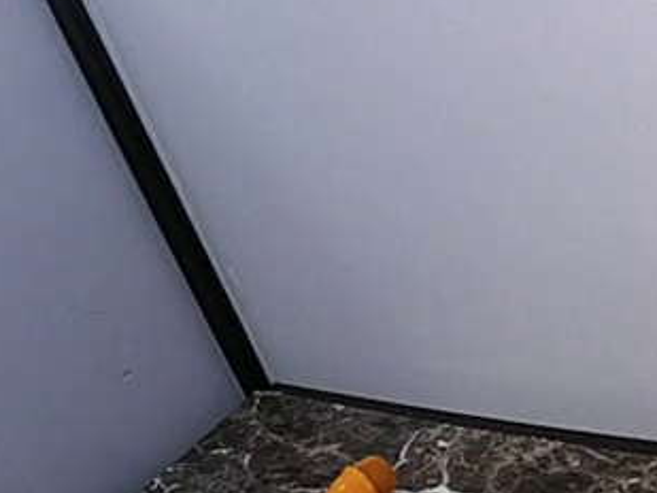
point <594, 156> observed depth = 0.519 m
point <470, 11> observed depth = 0.522 m
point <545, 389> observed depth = 0.661 m
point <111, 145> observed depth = 0.863 m
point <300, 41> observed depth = 0.642 m
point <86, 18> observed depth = 0.814 m
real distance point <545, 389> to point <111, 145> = 0.574 m
